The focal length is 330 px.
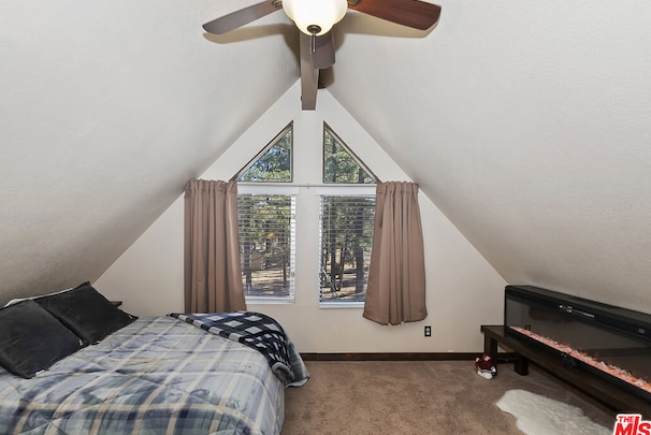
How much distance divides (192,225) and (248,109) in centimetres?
127

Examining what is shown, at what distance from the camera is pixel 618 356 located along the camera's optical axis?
6.98 feet

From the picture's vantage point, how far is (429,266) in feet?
11.5

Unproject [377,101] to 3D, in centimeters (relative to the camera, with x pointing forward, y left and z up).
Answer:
(277, -44, 98)

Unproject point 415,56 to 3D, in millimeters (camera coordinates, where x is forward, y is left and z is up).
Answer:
(1940, -525, 945)

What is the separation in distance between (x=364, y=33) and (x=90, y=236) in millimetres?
2576

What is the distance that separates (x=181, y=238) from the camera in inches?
135

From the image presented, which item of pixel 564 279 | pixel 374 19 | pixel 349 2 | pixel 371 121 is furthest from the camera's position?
pixel 371 121

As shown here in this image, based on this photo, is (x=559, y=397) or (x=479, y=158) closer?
(x=479, y=158)

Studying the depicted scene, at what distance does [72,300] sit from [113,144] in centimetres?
140

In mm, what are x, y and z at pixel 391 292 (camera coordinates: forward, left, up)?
(3343, -673, -770)

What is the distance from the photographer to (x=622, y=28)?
1.01 metres

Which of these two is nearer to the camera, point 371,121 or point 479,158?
point 479,158

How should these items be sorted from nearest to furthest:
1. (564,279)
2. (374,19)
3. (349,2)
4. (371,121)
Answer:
(349,2) < (374,19) < (564,279) < (371,121)

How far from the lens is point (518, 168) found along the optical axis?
75.2 inches

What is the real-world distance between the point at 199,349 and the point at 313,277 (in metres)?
1.53

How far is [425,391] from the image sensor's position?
2.81m

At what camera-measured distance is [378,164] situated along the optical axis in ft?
11.7

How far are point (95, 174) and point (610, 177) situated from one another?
2720 millimetres

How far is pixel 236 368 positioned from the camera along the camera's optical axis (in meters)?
1.87

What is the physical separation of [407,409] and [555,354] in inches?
48.0

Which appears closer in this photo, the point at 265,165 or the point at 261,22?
the point at 261,22

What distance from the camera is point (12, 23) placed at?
1.03 m
